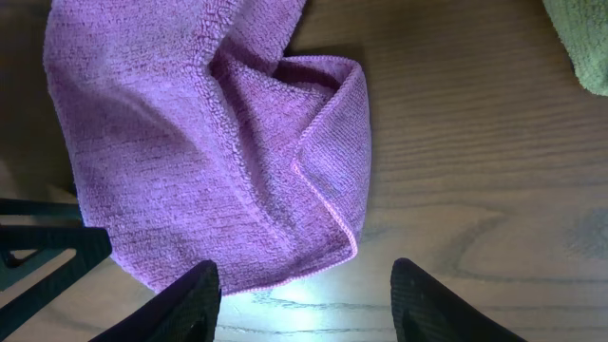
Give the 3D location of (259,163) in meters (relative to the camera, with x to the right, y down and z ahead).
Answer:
(-0.028, -0.004, 0.207)

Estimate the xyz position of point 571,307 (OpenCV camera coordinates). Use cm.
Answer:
(19.5, 9.9, 22.0)

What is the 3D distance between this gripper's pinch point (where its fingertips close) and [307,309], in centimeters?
16.1

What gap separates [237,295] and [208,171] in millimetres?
102

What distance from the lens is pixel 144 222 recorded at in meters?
0.227

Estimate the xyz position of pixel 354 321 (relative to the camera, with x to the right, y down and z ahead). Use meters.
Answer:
(0.041, 0.117, 0.236)

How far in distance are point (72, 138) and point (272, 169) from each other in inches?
5.96

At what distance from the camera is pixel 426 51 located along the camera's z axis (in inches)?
8.00

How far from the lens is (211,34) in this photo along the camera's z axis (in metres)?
0.183

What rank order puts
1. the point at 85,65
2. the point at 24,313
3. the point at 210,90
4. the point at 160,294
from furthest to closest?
the point at 85,65 > the point at 210,90 > the point at 24,313 > the point at 160,294

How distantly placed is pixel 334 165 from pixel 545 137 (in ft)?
0.491

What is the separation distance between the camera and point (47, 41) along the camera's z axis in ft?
0.687

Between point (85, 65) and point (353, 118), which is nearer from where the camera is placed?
point (353, 118)

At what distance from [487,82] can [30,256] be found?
0.330 metres

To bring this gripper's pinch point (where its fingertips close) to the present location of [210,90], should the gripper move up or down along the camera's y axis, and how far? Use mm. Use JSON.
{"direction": "up", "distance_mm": 83}

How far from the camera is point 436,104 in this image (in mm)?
208

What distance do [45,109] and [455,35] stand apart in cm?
29.9

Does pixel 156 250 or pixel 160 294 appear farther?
pixel 156 250

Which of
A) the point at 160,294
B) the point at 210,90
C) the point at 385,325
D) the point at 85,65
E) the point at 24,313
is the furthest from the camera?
the point at 385,325

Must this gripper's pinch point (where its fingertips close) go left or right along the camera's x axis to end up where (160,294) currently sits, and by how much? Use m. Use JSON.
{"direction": "left", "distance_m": 0.033}

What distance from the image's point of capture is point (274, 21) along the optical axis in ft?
0.637

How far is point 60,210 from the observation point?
222 mm

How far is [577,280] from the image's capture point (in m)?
0.217

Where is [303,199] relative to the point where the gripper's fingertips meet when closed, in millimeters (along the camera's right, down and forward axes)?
(2, -15, 108)

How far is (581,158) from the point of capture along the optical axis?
0.672ft

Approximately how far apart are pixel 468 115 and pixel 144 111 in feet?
0.732
